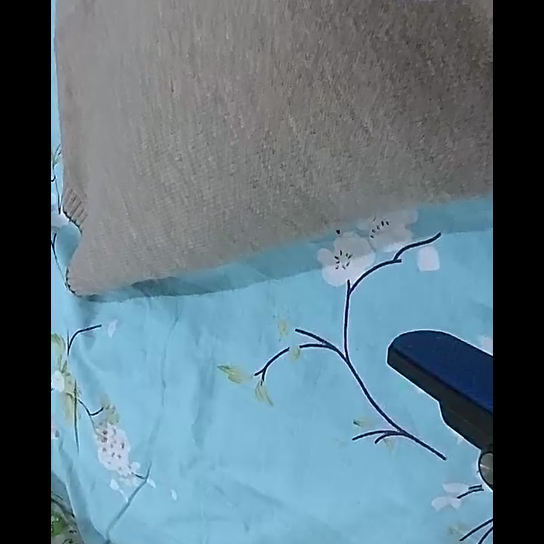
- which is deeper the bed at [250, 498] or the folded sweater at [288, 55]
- The bed.
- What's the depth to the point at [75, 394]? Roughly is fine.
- Roughly 380 mm.
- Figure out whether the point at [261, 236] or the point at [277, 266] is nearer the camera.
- The point at [261, 236].
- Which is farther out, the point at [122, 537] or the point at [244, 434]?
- The point at [122, 537].
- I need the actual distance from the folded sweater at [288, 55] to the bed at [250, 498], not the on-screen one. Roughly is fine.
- Roughly 254 mm.
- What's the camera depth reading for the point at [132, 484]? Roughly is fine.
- Roughly 350 mm.
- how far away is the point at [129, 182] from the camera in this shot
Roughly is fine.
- Roughly 234 mm.
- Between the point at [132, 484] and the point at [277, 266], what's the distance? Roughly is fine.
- Roughly 236 mm.
